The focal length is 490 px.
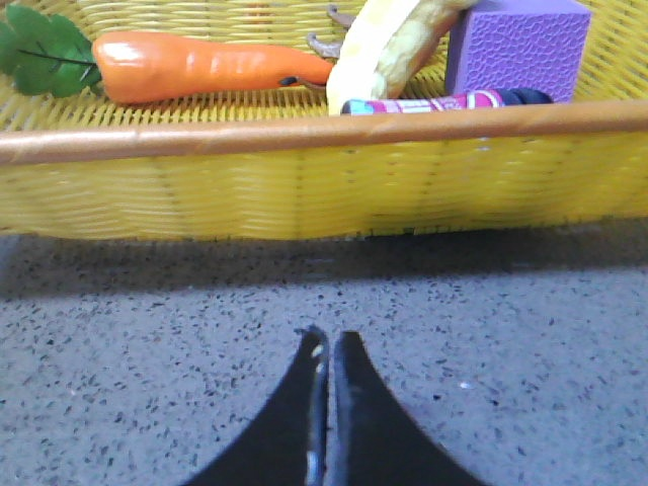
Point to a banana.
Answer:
(390,46)

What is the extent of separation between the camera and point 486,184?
0.173 meters

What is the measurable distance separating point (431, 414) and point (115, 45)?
0.258 metres

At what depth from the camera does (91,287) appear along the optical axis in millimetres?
189

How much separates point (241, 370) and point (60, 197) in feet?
0.263

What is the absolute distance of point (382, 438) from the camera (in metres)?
0.072

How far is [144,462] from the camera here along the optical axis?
0.445 feet

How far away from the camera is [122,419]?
146 millimetres

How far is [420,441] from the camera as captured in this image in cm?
7.1

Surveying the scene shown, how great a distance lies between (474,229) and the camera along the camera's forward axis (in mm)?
208

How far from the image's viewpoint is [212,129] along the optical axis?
141 mm

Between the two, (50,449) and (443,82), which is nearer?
(50,449)

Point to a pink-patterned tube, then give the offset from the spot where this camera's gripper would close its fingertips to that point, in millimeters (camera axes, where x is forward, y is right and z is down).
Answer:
[446, 101], offset (82, 47, -84)

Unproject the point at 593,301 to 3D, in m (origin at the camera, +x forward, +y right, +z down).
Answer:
(0.187, 0.099, 0.026)

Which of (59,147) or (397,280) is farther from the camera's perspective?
(397,280)

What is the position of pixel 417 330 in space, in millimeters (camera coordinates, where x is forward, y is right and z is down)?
(174, 31, 34)

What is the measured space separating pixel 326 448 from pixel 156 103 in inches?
10.47

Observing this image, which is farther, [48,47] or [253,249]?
[48,47]

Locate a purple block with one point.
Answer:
(516, 46)

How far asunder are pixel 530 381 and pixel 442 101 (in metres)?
0.109
